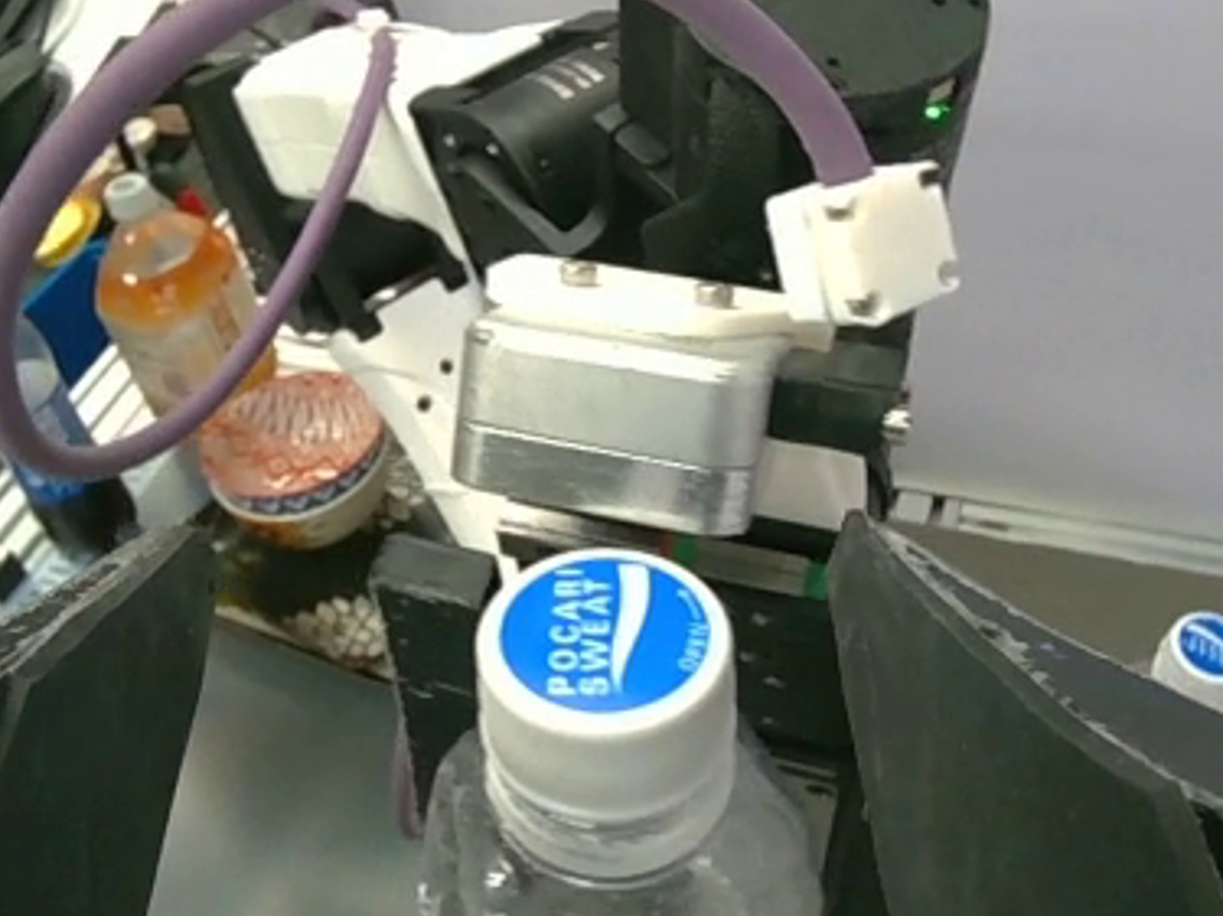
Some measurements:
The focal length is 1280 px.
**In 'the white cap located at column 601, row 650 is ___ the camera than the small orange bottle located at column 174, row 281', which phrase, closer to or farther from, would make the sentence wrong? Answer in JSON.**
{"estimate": "farther from"}

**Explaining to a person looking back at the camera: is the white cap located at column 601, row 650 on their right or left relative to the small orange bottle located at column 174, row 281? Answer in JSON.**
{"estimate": "left"}

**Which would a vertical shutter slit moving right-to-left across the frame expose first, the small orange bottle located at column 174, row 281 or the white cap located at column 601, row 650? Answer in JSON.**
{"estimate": "the white cap"}

